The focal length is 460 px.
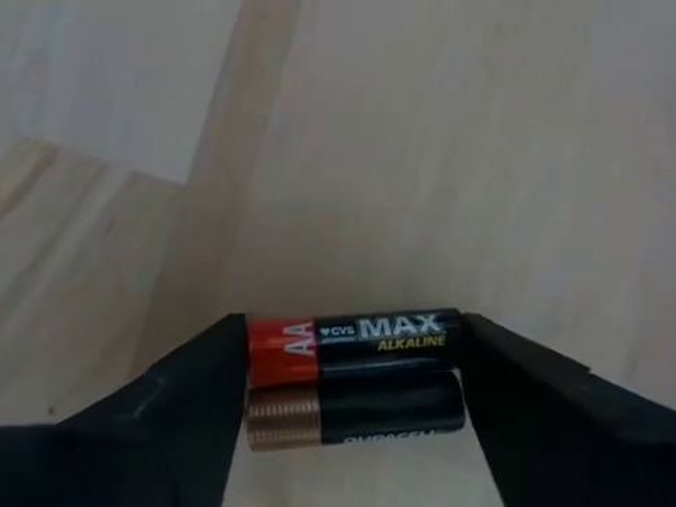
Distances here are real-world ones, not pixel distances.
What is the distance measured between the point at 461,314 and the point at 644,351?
0.173ft

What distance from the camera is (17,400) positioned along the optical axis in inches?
4.04

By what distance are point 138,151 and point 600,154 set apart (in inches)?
4.45

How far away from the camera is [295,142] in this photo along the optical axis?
0.109 metres

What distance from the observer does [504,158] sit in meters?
0.115

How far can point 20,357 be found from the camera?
0.336 ft

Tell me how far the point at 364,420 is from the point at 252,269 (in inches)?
1.67

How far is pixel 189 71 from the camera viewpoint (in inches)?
4.17

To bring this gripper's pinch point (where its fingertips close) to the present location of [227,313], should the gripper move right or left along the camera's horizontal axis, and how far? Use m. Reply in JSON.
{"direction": "left", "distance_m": 0.029}

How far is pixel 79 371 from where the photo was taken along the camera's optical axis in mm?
104

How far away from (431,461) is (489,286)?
0.150 feet

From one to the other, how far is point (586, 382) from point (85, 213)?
107mm

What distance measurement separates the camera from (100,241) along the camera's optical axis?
10.4cm

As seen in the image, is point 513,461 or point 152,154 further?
point 152,154

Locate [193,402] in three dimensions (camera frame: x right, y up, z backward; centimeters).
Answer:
(-2.2, -2.2, -6.7)

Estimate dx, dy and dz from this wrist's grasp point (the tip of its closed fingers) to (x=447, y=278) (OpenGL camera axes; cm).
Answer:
(2.4, 1.3, -0.5)

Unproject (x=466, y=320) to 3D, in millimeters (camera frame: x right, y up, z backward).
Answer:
(28, -15, -103)

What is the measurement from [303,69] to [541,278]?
7.8 cm

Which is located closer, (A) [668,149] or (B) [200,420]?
(B) [200,420]

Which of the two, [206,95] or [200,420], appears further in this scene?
[206,95]

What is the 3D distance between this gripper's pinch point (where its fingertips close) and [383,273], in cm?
1.7

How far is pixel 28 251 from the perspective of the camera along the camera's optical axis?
0.102 metres

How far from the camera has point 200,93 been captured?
10.6 cm

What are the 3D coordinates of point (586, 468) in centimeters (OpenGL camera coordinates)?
(3.4, -2.9, -6.4)

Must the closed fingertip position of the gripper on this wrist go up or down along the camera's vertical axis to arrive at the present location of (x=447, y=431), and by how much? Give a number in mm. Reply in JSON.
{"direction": "down", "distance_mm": 20}
